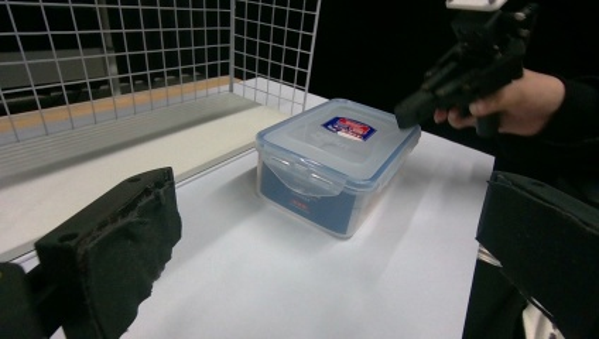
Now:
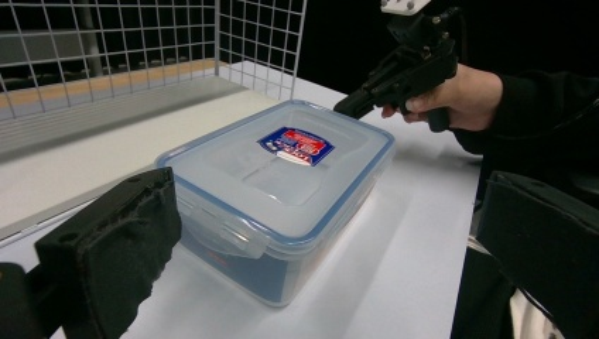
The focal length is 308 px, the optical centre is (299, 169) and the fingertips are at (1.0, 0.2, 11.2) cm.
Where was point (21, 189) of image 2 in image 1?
[55, 201]
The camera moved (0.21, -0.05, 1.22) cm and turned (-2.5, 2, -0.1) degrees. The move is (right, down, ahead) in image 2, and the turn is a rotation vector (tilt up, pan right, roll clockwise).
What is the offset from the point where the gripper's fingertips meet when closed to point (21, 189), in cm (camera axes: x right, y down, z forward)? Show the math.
Match in image 1: (55, 201)
Lens distortion: small
With the camera's turn undone = (55, 201) rotated by (2.5, -2, 0.1) degrees = (38, 188)
Shift in x = 38 - 21 = 17 px
Pixels from centre = 38 - 299 = -261 px
Depth = (focal length × move right - pixels from centre × move ahead) / shift = (308 × 0.21 - (-261) × 1.22) / 17 = (64.68 - (-318.42)) / 17 = 383.1 / 17 = 22.5 cm
Right of the camera ≈ -20.5 cm
Down from the camera ≈ 1.5 cm
Offset = (right, down, depth) - fingertips = (-20.5, 1.5, 22.5) - (1.0, 0.2, 11.2) = (-21.5, 1.3, 11.3) cm
Would the fingertips close on that exact spot? no
